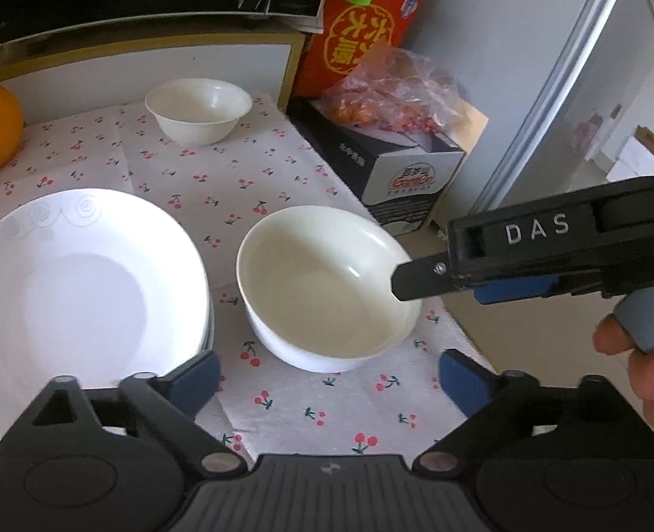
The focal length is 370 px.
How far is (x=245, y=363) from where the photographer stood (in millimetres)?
228

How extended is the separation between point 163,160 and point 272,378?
245 millimetres

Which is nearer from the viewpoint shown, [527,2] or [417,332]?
[417,332]

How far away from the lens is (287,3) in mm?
378

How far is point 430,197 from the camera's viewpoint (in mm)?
795

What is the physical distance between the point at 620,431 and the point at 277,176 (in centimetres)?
34.9

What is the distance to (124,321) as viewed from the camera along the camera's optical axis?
0.20 metres

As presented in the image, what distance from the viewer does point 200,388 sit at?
0.368ft

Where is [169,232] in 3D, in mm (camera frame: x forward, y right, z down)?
(219, -100, -21)

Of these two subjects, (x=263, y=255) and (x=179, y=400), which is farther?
(x=263, y=255)

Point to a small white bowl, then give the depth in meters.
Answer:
[198,111], 0.390 meters

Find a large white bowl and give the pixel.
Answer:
(327, 288)

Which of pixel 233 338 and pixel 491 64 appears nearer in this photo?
pixel 233 338

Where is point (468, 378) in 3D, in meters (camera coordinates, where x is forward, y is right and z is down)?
(0.111, 0.046, 0.037)

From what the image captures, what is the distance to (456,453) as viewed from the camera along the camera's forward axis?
0.202 ft

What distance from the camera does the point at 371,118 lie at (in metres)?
0.63

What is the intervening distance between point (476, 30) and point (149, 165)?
2.263ft

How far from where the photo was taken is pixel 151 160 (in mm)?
330

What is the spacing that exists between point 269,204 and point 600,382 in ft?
0.98

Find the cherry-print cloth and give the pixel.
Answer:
(243,178)
